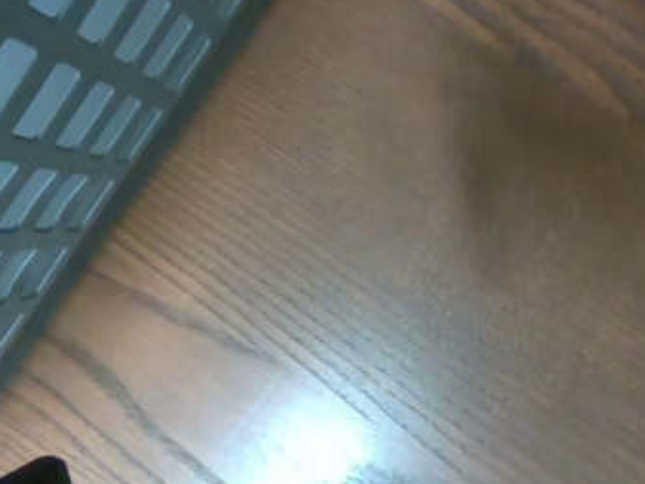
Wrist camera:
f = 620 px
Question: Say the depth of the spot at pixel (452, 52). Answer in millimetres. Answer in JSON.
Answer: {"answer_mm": 292}

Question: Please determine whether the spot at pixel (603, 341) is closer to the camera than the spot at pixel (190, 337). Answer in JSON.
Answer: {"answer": true}

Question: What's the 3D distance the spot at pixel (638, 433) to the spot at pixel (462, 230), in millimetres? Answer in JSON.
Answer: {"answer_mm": 121}

